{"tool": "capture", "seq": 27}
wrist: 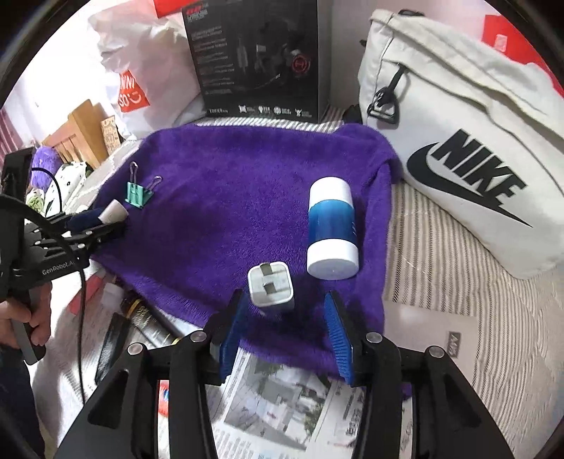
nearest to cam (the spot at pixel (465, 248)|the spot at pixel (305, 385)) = the spot at pixel (305, 385)
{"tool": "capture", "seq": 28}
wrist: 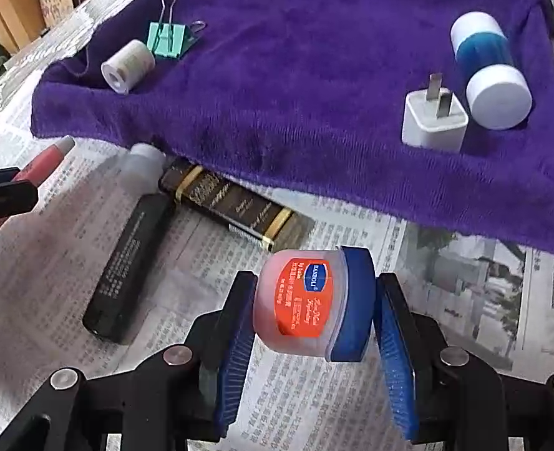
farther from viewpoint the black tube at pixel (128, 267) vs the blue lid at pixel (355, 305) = the black tube
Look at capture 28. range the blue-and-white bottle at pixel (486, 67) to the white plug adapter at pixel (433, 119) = 5.5 centimeters
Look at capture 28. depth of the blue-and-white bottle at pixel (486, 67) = 17.1 centimeters
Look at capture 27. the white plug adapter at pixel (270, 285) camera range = 13.1 centimeters
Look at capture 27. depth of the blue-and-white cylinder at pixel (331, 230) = 14.4 centimeters
